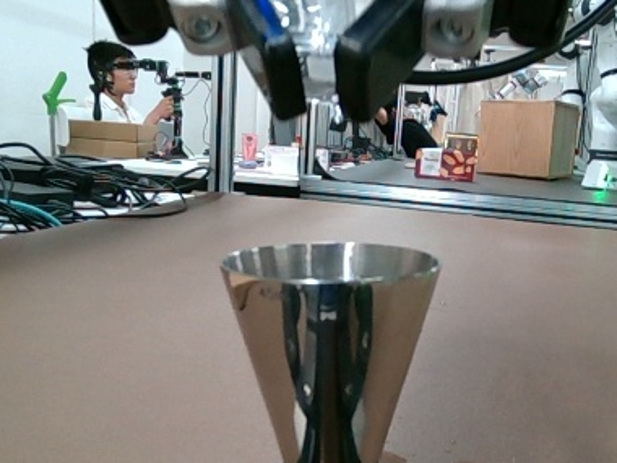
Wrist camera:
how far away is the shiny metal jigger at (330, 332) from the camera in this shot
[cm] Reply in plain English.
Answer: From where the picture was taken, the shiny metal jigger at (330, 332) is about 10.5 cm away.
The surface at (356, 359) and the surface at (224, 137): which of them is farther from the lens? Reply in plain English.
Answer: Of the pair the surface at (356, 359) and the surface at (224, 137), the one farther out is the surface at (224, 137).
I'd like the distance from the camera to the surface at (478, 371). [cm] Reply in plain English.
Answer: Relative to the camera, the surface at (478, 371) sits at a depth of 39.6 cm.
